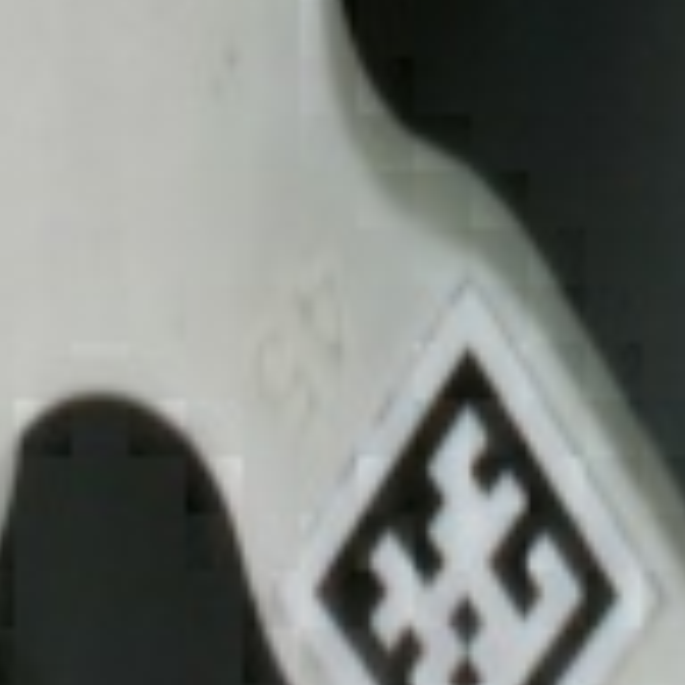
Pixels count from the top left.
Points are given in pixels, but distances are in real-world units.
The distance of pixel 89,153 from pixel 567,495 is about 4.6 centimeters.
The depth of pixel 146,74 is 9.7 centimeters.
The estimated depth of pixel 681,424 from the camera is 14.0 centimeters.
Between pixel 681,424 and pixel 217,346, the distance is 6.6 centimeters.
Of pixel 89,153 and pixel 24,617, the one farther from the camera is pixel 24,617.
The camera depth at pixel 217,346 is 10.2 centimeters.
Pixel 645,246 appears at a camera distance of 13.5 centimeters.
